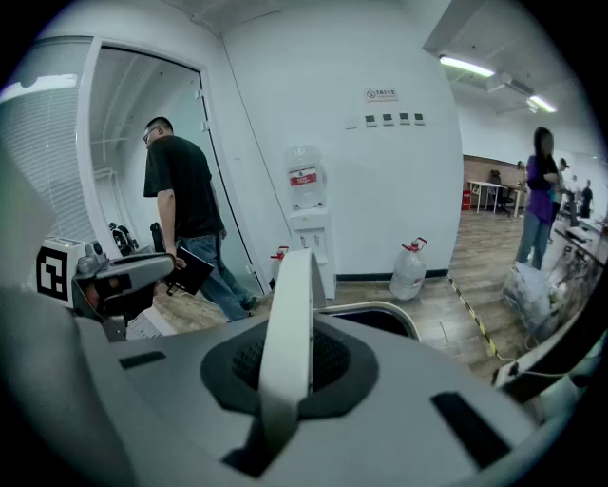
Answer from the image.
Measure the surface at <414, 226> to the surface at <421, 314>, straight line.
Options: 72.1 centimetres | 38.4 centimetres | 135.4 centimetres | 20.4 centimetres
=> 72.1 centimetres
Checking: how far is the surface at <311, 323> from my camera right now?
Options: 15.4 centimetres | 30.3 centimetres | 7.9 centimetres
=> 7.9 centimetres
am i right that the surface at <304, 267> is further from camera than the surface at <414, 226>
Options: Yes | No
=> No
Range to the surface at <274, 130>?
Options: 68.2 centimetres | 98.2 centimetres
=> 98.2 centimetres
How far off is the surface at <421, 314> from whoever took this picture?
Options: 51.7 centimetres | 156.4 centimetres | 89.9 centimetres
=> 89.9 centimetres
Depth estimate for the surface at <224, 185>, please.
Options: 100.2 centimetres | 47.6 centimetres
=> 100.2 centimetres
